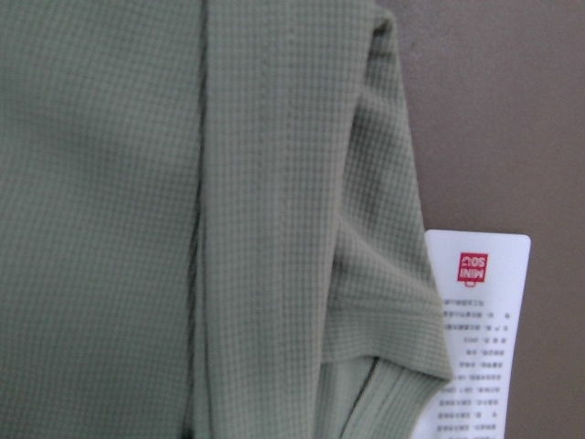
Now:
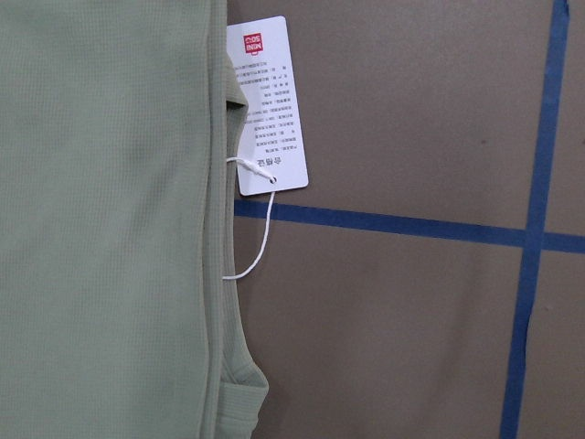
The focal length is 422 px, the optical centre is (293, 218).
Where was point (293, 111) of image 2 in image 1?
[503, 383]
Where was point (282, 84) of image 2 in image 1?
[498, 340]
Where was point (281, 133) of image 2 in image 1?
[478, 415]
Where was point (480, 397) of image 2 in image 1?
out of view
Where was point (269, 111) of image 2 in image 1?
[467, 377]
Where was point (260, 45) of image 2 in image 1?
[481, 273]
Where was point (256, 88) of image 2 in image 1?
[457, 338]
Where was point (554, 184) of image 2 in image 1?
out of view
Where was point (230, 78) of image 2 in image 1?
[436, 330]
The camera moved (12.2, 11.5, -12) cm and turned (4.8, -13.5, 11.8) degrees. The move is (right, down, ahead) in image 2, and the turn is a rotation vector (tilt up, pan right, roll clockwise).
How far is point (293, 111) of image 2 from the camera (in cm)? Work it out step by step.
Same point in image 1: (503, 383)
Lens distortion: small
Without the rotation = (503, 383) rotated by (-4.8, 13.5, -11.8) degrees = (701, 391)
Parallax in x = 701 - 293 = 408 px
Pixels from centre = 701 - 293 = 408 px
Depth = (focal length * move right - pixels from centre * move ahead) / parallax = (422 * 12.2 - 408 * (-12)) / 408 = (5148.4 - (-4896)) / 408 = 10044.4 / 408 = 24.6 cm
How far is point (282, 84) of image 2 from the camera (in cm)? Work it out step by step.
Same point in image 1: (498, 340)
Lens distortion: small
Without the rotation = (498, 340) rotated by (-4.8, 13.5, -11.8) degrees = (678, 339)
Parallax in x = 678 - 282 = 396 px
Pixels from centre = 678 - 293 = 385 px
Depth = (focal length * move right - pixels from centre * move ahead) / parallax = (422 * 12.2 - 385 * (-12)) / 396 = (5148.4 - (-4620)) / 396 = 9768.4 / 396 = 24.7 cm
